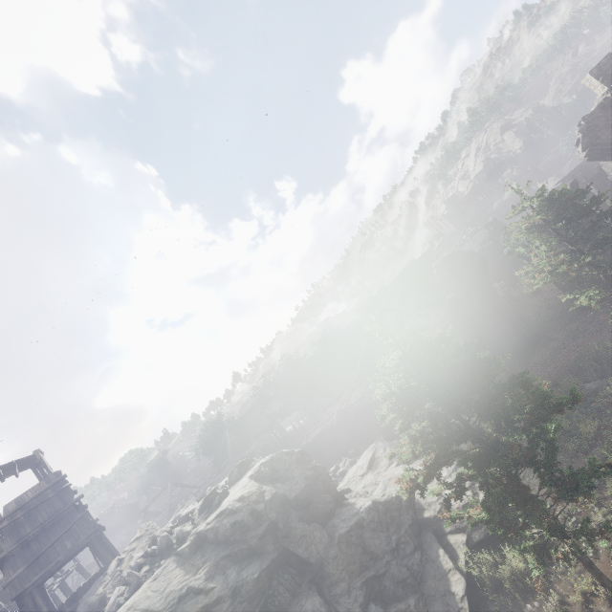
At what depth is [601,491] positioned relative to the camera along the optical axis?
935cm

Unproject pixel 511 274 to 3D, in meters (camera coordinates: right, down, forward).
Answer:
(25.66, -3.89, 38.28)

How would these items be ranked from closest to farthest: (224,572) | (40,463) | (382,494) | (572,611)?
(572,611)
(224,572)
(382,494)
(40,463)

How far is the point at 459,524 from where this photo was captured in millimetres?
10812

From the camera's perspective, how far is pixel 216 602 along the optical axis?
9.02 meters

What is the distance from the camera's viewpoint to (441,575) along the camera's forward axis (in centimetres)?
951

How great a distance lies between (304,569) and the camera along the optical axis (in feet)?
34.8

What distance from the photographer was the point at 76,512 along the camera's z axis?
54.2 ft

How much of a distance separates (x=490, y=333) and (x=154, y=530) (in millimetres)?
23391

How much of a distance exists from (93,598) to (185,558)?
22.2ft

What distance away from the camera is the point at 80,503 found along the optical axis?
16797mm

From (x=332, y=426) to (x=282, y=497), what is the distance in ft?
60.8

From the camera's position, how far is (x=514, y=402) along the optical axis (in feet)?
23.6

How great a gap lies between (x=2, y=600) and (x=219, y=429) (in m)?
30.5

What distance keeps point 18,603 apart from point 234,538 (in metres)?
12.4

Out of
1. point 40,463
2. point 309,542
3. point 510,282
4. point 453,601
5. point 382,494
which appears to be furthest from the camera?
point 510,282

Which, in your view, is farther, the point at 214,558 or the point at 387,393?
the point at 214,558

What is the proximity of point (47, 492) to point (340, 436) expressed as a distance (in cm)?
2156

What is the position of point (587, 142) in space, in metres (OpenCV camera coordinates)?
(17.53, -10.15, 19.05)

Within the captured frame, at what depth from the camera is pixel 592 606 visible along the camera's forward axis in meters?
7.12

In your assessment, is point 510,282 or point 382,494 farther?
point 510,282

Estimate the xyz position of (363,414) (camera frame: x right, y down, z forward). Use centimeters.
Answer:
(580, 1088, 3069)

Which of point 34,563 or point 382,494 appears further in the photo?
point 34,563
